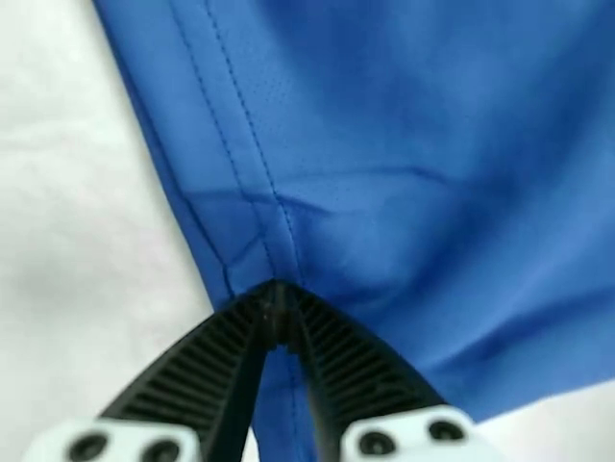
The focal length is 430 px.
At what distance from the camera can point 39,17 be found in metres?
0.105

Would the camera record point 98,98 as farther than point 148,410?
Yes

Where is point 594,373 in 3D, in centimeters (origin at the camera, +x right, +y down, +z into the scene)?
(8.5, 4.2, 12.8)

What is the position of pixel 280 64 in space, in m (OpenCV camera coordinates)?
(-0.007, -0.041, 0.108)

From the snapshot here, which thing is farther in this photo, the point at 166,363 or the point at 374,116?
the point at 374,116

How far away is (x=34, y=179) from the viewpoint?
11.7 cm

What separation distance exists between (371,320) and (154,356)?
67 mm

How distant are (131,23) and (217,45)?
0.067 ft

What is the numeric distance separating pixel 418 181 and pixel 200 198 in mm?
59

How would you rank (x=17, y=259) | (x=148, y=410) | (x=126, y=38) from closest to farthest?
(x=148, y=410) < (x=126, y=38) < (x=17, y=259)

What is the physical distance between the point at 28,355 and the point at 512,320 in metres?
0.147

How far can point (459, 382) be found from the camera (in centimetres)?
13.2

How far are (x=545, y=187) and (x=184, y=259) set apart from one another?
10.0cm

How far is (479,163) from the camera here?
0.383 ft

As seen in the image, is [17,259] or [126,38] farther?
[17,259]

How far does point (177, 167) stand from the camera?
0.112 m

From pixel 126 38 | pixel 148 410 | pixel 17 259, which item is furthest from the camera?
pixel 17 259

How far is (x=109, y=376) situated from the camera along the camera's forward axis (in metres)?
0.135

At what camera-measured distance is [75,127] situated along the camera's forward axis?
11.3 centimetres

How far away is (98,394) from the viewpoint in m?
0.137

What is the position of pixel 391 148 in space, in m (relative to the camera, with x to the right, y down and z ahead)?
(0.022, -0.022, 0.115)

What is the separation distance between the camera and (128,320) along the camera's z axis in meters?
0.129

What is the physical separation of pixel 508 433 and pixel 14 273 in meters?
0.157
